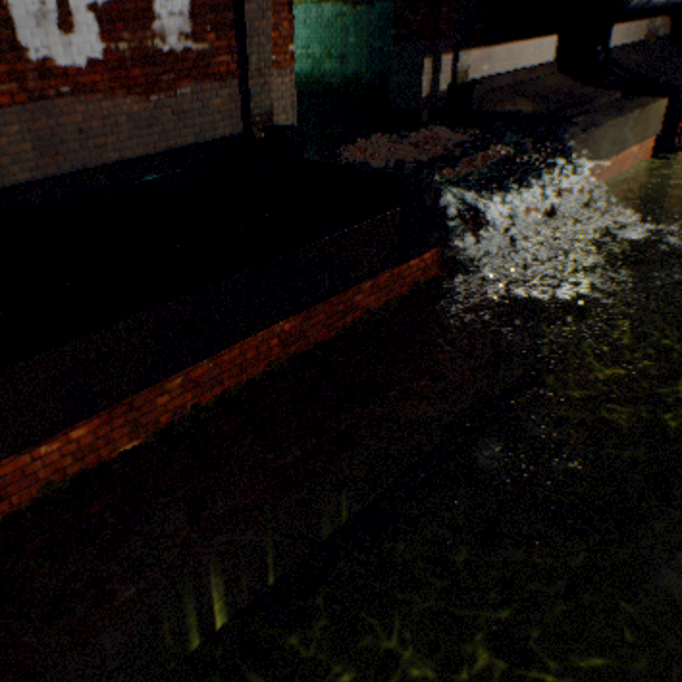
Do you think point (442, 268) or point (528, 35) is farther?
point (528, 35)

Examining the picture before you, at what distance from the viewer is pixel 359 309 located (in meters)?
7.36

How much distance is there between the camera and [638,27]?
58.8ft

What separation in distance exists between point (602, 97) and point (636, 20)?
5.90 m

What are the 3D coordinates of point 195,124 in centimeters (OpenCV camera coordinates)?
(-183, -266, 739)

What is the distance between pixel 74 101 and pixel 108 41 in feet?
2.44

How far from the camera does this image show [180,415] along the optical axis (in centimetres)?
554

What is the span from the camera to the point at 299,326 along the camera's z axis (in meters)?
6.56

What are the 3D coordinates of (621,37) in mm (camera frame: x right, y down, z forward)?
(6891, -7730, 17191)

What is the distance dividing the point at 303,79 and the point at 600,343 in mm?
8444

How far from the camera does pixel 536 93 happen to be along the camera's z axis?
13178mm

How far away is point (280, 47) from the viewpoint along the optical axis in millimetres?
7986

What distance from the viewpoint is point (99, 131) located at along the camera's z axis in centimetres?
639

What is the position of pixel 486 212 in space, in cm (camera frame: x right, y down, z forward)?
(203, -189, 961)

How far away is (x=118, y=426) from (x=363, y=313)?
340 centimetres

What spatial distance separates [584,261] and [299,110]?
6.54 metres

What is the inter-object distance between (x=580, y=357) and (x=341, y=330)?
26.1ft

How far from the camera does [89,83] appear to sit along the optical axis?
614 centimetres

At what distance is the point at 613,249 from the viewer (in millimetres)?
14405
